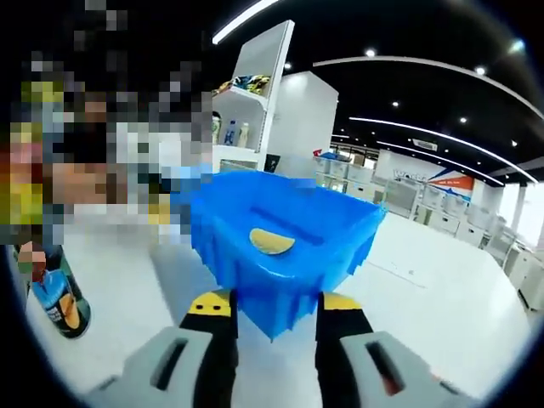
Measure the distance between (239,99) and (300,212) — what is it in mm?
1097

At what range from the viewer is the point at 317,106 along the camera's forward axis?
9.309ft

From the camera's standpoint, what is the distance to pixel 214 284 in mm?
196

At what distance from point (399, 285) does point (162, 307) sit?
1.120 feet

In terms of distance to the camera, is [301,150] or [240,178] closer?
[240,178]

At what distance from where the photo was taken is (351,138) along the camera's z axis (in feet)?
17.423

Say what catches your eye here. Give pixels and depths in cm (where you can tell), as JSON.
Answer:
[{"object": "chip container", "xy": [59, 306]}, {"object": "single yellow chip", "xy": [273, 242], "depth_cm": 21.7}]

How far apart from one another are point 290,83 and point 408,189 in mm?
2520

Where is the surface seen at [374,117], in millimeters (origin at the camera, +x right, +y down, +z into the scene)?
(2637, -2495, 4229)

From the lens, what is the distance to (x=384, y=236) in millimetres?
450

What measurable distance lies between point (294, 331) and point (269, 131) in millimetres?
1182

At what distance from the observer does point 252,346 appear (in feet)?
0.409

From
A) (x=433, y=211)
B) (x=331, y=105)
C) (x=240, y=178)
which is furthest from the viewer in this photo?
(x=331, y=105)

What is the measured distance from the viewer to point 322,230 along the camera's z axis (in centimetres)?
22.4

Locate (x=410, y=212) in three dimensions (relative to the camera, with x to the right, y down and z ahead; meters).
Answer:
(1.513, 0.087, 1.723)

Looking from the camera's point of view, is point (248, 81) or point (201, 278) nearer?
point (201, 278)

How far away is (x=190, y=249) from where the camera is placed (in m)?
0.254

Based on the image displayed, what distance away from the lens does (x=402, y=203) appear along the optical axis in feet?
5.990
